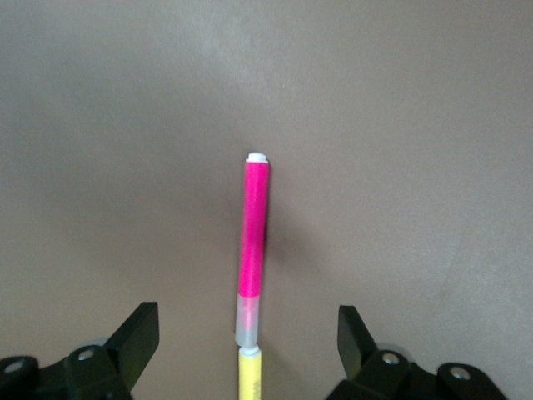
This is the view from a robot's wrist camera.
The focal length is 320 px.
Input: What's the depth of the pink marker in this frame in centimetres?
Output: roughly 21.2 centimetres
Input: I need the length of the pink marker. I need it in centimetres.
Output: roughly 13.4 centimetres
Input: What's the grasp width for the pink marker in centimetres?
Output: roughly 1.5 centimetres
